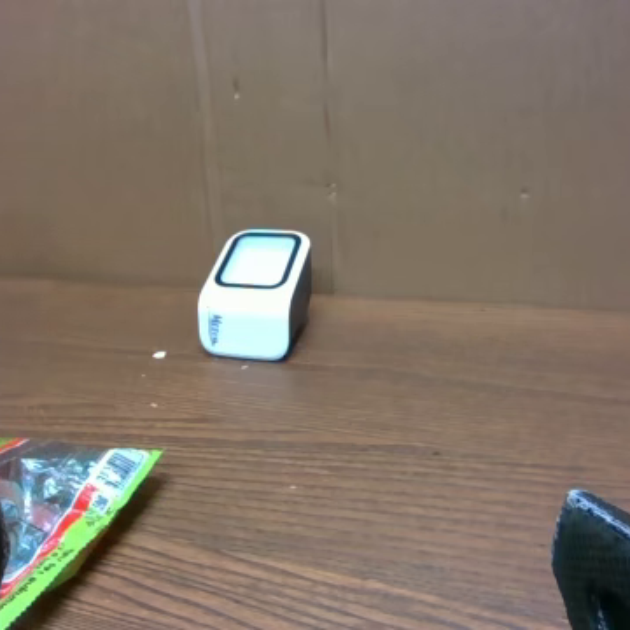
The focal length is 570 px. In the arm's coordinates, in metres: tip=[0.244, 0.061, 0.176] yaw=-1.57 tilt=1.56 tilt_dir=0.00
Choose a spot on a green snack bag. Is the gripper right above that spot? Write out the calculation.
Green snack bag: at (62, 483)
Going straight down, the gripper lands: below the image
Gap right in the image: about -0.146 m
Gap up in the image: about 0.202 m
Image right, in the arm's axes = (cos(yaw), sin(yaw)) = (cos(-1.57), sin(-1.57)) = (0.001, -1.000)
Image up, in the arm's axes = (-sin(yaw), cos(yaw)) = (1.000, 0.001)
Move = gap right * image right + gap up * image up = -0.146 * (0.001, -1.000) + 0.202 * (1.000, 0.001) = (0.202, 0.146) m
Goal = tip + move = (0.244, 0.061) + (0.202, 0.146) = (0.446, 0.207) m
Distance to move = sqrt(0.202^2 + 0.146^2) = 0.249 m
Lined up (within 0.02 m)? 0.249 >= 0.02, so no
